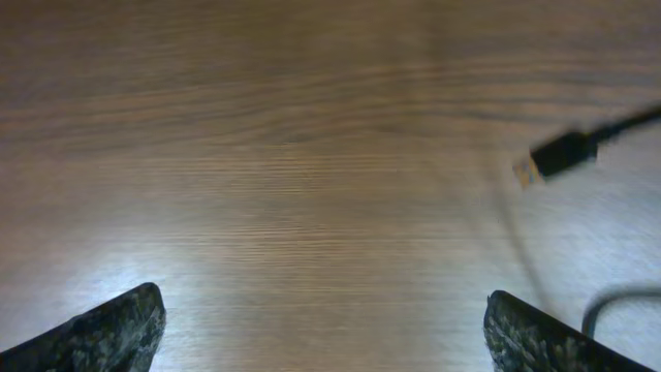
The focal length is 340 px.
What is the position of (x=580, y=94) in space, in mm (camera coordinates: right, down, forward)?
(139, -51, 185)

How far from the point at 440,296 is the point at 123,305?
19.1 cm

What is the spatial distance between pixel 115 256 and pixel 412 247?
7.81 inches

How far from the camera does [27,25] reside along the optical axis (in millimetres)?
193

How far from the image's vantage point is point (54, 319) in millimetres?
241

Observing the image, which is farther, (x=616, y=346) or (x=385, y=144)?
(x=616, y=346)

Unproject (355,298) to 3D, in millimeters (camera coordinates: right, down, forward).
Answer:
(16, 74, 222)

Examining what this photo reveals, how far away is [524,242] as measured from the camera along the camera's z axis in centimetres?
20.7

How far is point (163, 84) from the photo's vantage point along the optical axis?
0.644 ft

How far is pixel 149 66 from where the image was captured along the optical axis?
0.194 m

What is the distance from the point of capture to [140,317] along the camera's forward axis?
0.268 ft

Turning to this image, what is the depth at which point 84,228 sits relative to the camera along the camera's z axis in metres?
0.222

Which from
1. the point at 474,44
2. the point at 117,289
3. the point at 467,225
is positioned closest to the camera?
the point at 474,44

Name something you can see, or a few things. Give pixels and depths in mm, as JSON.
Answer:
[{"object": "plug", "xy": [563, 155], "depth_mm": 193}]

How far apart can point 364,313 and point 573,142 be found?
0.165 meters

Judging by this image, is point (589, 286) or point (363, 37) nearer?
point (363, 37)

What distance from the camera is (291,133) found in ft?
0.652

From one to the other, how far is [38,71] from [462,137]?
254 millimetres
